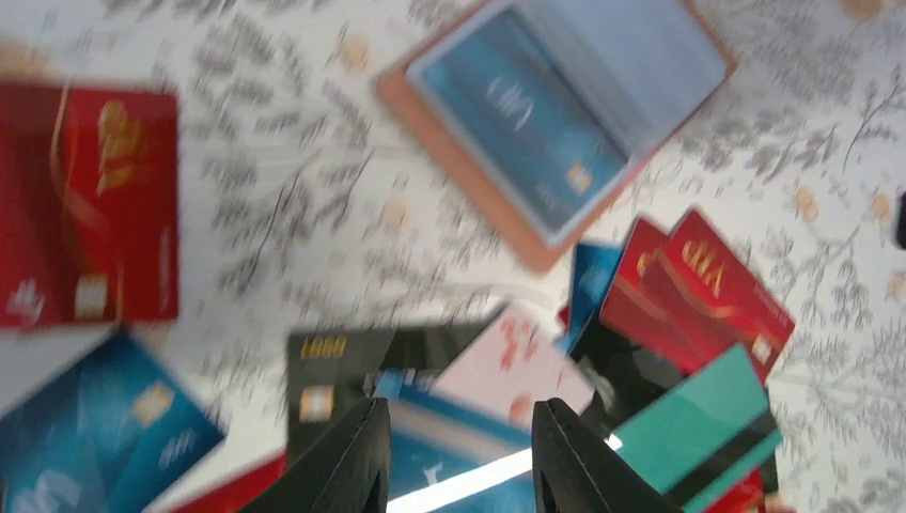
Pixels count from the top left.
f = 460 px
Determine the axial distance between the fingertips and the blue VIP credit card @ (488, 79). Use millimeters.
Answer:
132 millimeters
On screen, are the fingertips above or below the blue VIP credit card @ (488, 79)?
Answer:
below
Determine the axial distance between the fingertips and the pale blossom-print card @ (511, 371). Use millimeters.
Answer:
81 millimeters
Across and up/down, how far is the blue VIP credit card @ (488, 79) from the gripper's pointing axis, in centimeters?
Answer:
right by 1.0 centimeters / up by 5.7 centimeters
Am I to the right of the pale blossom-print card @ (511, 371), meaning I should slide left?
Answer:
no
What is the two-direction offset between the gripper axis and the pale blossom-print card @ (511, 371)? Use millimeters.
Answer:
right by 20 millimeters / down by 52 millimeters
